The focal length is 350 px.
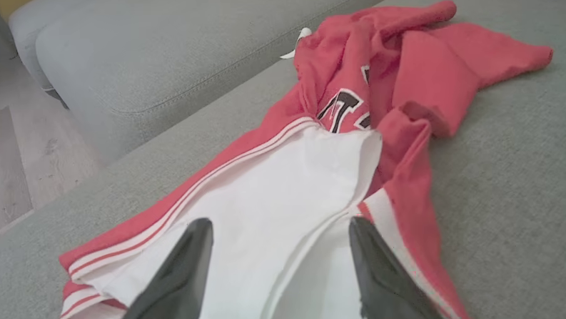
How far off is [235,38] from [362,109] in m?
0.425

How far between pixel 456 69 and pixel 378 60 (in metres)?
0.056

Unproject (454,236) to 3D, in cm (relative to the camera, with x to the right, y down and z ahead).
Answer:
(7.8, 3.5, 15.5)

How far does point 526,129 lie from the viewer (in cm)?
19.8

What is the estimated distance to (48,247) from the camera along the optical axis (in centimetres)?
23.3

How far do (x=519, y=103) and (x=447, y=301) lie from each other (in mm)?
156

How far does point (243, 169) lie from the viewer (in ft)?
0.651

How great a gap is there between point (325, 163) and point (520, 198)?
94 millimetres

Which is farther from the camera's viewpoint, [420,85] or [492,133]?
[420,85]

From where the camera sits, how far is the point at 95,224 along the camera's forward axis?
9.33 inches

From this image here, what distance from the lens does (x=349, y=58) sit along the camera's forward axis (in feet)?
0.765

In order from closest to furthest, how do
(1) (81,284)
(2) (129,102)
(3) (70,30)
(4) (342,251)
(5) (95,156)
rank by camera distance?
(4) (342,251)
(1) (81,284)
(2) (129,102)
(3) (70,30)
(5) (95,156)

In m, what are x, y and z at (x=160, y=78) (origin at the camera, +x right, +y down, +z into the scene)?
(-0.178, -0.117, 0.521)

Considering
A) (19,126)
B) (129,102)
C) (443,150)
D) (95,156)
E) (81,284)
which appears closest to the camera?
(81,284)

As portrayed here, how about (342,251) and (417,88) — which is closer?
(342,251)

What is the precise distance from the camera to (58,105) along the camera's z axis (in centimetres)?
161.6

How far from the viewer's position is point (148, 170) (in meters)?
0.279

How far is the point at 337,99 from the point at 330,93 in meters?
0.024

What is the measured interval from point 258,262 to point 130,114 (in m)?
0.434

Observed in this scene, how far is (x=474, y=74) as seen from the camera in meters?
0.227

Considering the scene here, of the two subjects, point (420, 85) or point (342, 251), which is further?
point (420, 85)

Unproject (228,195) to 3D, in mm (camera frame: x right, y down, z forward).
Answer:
(-29, 20, 188)

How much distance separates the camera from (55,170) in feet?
3.695
